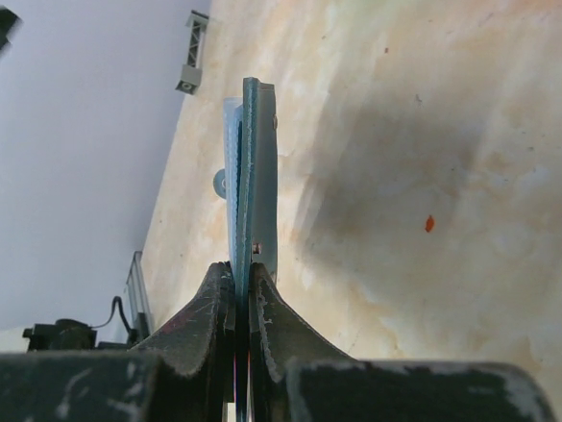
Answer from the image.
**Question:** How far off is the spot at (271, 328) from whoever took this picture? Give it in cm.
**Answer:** ~8.7 cm.

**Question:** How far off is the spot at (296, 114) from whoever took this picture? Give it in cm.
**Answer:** ~32.2 cm.

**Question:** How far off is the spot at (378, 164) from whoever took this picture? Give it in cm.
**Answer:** ~22.4 cm.

